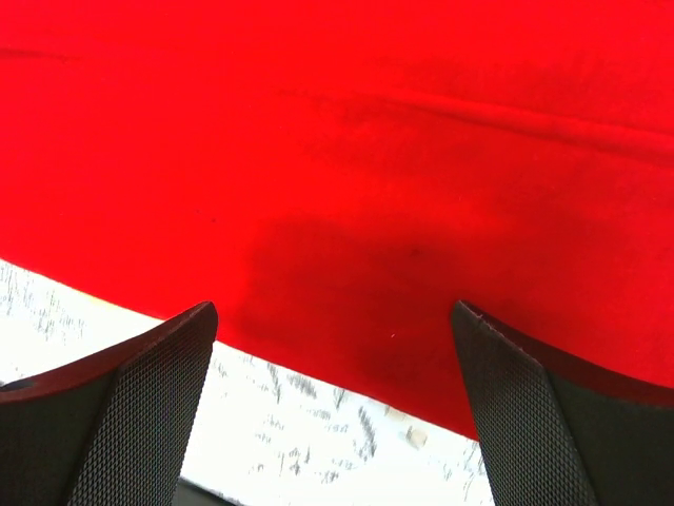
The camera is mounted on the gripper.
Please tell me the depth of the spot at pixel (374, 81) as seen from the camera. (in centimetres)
14.6 cm
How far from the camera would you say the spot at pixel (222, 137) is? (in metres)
0.168 m
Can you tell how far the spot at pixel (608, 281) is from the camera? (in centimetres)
14.1 cm
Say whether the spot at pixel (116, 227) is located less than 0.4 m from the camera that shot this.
yes
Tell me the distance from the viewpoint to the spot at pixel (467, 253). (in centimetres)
15.2 cm
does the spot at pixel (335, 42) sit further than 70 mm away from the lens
yes
